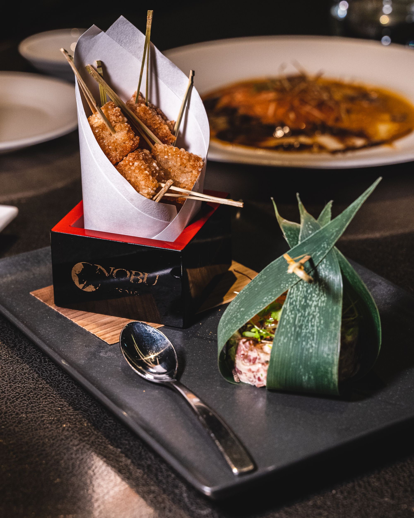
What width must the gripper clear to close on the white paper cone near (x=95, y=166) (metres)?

The white paper cone near (x=95, y=166): about 0.065 metres.

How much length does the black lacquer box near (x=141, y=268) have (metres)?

I make the black lacquer box near (x=141, y=268) about 0.090 metres.

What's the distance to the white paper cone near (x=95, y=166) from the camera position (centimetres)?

Roughly 39.4 centimetres from the viewpoint.

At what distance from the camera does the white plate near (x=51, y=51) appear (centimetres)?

Depth: 84.9 centimetres.

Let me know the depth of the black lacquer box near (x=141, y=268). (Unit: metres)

Around 0.406 metres.

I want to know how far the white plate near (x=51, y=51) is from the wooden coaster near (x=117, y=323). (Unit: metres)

It's about 0.513 metres.

